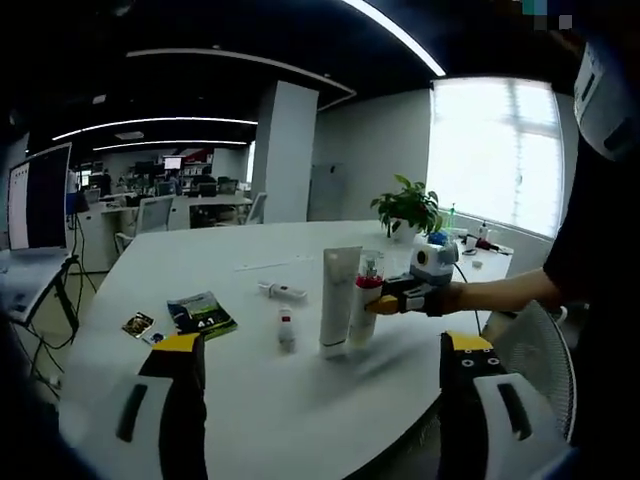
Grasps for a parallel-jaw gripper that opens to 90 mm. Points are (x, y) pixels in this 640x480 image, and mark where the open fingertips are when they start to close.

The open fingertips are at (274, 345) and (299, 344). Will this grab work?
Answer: No

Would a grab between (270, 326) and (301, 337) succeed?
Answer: Yes

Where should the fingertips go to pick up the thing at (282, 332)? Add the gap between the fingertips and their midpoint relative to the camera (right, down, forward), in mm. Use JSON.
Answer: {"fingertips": [[273, 331], [297, 331]], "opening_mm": 43, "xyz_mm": [-71, 165, 355]}

